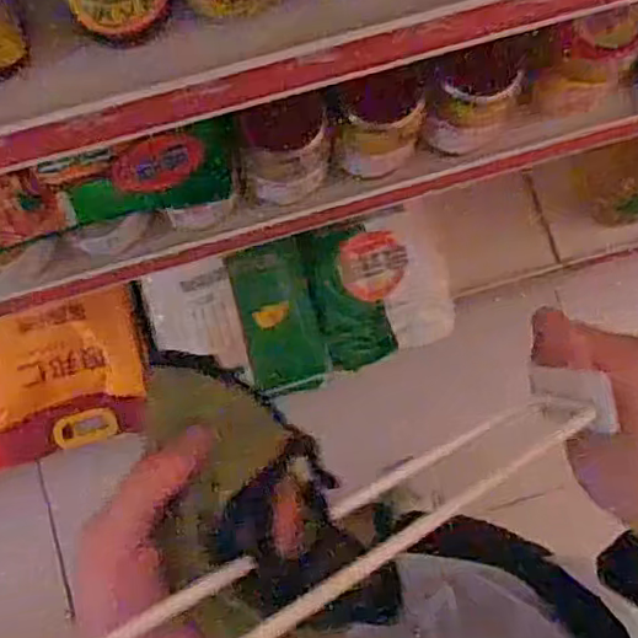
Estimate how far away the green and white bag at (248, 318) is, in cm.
120.3
